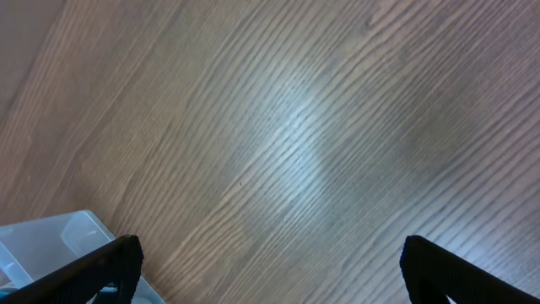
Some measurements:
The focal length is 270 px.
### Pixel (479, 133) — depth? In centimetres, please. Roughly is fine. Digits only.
27

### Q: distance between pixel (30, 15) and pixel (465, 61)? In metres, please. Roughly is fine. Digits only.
0.62

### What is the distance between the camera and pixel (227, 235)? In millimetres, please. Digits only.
369

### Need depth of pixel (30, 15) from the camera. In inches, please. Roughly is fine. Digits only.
17

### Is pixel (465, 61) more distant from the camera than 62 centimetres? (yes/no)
no

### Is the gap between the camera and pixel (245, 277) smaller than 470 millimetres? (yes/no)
yes

